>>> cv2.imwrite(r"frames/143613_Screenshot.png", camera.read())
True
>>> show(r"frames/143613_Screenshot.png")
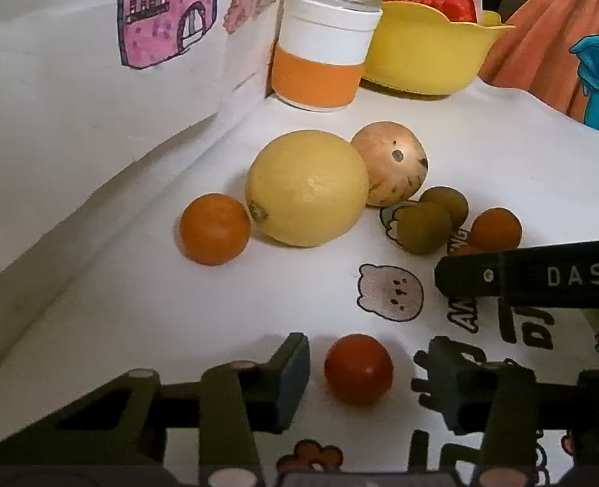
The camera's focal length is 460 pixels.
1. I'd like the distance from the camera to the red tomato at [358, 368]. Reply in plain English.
Somewhere near 155mm.
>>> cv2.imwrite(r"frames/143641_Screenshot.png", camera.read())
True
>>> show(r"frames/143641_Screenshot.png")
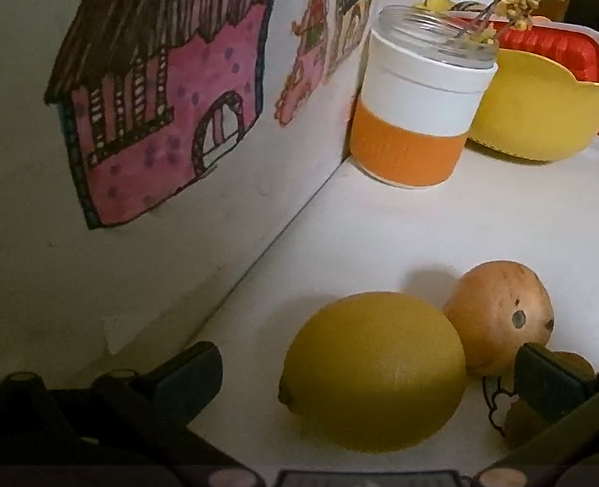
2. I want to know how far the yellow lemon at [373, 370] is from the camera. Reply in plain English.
126mm or so.
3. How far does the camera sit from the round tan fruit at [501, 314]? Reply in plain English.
It's 169mm away.
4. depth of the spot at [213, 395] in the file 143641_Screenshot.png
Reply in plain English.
Somewhere near 133mm.
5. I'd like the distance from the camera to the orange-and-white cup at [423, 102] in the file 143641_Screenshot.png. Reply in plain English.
Close to 262mm.
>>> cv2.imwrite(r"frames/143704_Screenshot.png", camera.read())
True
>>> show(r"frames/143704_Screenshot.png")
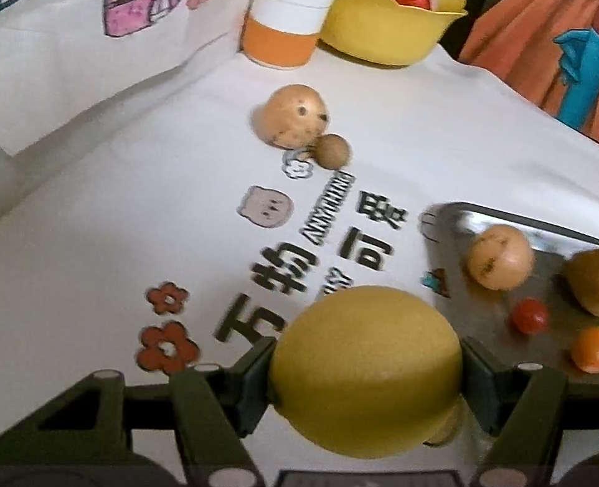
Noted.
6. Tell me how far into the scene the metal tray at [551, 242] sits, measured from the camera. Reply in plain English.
Looks like 348mm.
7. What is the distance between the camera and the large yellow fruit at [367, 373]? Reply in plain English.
It's 116mm away.
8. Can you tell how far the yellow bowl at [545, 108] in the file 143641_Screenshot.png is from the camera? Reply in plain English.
Estimated at 297mm.
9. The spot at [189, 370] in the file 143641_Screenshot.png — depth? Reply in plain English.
Somewhere near 120mm.
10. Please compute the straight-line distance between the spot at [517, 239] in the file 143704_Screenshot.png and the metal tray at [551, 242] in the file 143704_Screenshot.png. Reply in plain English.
Straight line: 89mm.
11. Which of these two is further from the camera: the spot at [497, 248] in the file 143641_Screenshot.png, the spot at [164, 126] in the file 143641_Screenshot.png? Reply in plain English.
The spot at [497, 248] in the file 143641_Screenshot.png is the farther one.
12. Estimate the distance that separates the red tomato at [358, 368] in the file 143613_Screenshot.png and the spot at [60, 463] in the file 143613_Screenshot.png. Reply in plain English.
Somewhere around 111mm.
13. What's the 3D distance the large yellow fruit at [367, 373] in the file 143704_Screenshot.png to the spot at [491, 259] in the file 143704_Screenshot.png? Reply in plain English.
Approximately 202mm.
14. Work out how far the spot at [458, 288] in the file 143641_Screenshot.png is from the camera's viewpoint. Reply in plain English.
Around 183mm.
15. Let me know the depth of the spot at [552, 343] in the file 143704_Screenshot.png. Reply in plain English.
Maybe 276mm.
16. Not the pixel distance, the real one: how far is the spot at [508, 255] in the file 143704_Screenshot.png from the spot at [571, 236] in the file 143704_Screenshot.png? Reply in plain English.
Around 120mm.
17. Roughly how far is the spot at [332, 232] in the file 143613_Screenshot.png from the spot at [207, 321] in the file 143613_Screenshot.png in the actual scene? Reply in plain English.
Close to 76mm.
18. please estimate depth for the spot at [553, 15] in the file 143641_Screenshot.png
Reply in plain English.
Close to 418mm.
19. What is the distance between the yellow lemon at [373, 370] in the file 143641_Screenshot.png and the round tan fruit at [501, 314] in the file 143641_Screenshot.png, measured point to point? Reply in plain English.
Just about 73mm.
